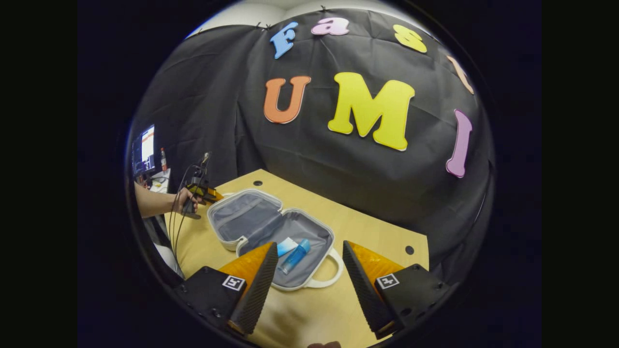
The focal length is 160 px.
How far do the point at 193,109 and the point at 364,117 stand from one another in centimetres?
99.5

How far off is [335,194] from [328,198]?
2.36 inches

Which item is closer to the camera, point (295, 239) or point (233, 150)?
point (295, 239)

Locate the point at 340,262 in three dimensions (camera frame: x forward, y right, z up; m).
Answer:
(0.384, 0.088, -0.296)

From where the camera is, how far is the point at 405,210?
58.1 centimetres

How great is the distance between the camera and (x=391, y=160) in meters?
0.555

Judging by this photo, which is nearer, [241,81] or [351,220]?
[351,220]

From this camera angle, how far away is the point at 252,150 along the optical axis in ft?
3.630

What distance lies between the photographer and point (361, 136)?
60.7cm

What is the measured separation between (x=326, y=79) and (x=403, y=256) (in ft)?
3.099

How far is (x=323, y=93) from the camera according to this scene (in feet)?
2.106

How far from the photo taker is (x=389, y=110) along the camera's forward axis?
50.1cm

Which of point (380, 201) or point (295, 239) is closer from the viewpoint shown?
point (295, 239)

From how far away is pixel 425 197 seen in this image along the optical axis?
510 mm

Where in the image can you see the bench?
(376, 232)

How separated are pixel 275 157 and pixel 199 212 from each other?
1.981 ft

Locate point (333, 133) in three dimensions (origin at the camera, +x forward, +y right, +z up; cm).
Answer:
(67.7, 10.2, 22.9)

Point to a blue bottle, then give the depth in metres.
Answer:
(293, 256), 0.385 metres

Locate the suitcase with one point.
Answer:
(271,237)

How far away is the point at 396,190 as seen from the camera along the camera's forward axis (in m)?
0.581
